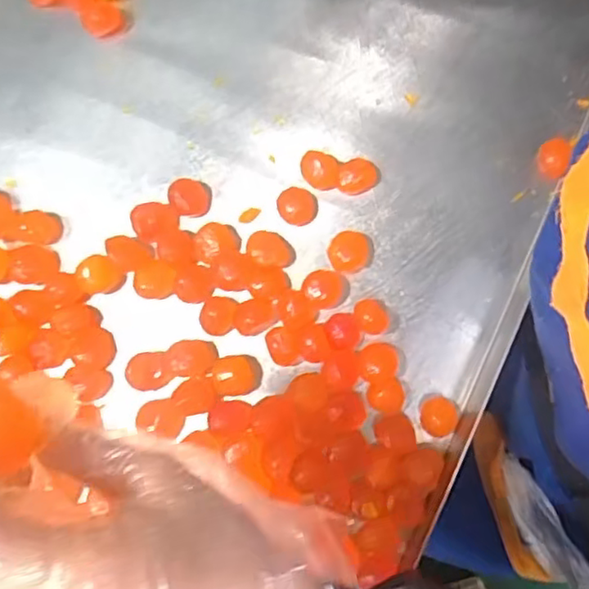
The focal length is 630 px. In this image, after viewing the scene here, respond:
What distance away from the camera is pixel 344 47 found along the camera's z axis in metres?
0.450

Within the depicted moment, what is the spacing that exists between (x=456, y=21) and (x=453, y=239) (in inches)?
6.36

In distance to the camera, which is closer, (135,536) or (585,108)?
(135,536)

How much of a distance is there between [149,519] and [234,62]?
1.144ft

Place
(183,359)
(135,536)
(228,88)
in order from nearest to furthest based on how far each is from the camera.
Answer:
(135,536) → (183,359) → (228,88)

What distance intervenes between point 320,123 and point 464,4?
13.8 cm

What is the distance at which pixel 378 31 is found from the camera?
447mm

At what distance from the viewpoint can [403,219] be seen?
0.425m

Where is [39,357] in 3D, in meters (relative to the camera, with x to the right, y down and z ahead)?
(-0.160, 0.039, 0.421)

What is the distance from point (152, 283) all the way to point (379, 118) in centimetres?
19.3

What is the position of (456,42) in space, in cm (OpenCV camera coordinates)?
(11.7, -18.2, 43.7)

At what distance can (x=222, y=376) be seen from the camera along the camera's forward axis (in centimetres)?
40.8

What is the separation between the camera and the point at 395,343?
414 mm

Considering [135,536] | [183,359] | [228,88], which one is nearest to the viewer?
[135,536]

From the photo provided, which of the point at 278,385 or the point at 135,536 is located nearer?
the point at 135,536

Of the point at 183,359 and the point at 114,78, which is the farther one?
the point at 114,78

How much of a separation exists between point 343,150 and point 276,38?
0.333 ft

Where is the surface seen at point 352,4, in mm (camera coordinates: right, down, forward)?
(43, -214, 451)

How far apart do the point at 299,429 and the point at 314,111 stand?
0.219 m

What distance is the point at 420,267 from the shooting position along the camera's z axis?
0.419 m

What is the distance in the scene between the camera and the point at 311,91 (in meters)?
0.448

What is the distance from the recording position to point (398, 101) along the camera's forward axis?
43.8 cm

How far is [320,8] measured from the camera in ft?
1.494
